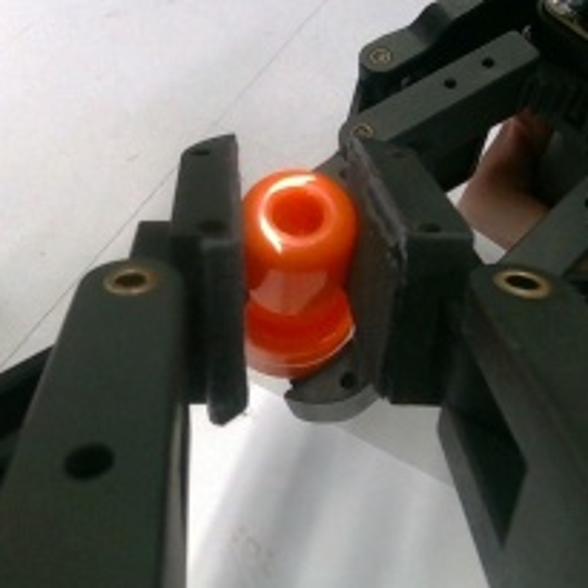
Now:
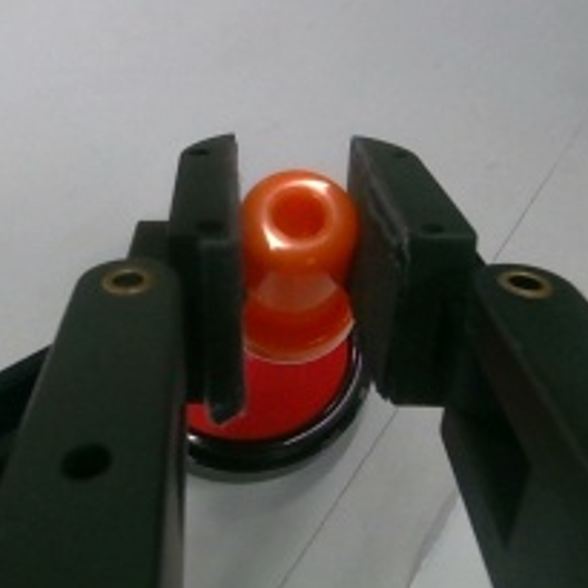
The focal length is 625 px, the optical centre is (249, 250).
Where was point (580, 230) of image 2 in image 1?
hidden
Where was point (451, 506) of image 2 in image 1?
hidden
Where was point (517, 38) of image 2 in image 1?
[177, 51]
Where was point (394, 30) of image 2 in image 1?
[63, 49]
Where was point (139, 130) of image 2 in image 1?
out of view
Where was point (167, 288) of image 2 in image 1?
on the gripper
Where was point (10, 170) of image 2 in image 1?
out of view
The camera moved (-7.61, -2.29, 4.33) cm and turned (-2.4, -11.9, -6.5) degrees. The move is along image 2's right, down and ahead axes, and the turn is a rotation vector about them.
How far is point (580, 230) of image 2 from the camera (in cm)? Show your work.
In image 1: hidden, so can't triangulate
Depth ≈ 20.9 cm
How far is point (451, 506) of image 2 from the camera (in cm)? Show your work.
In image 1: hidden, so can't triangulate
Depth ≈ 15.1 cm
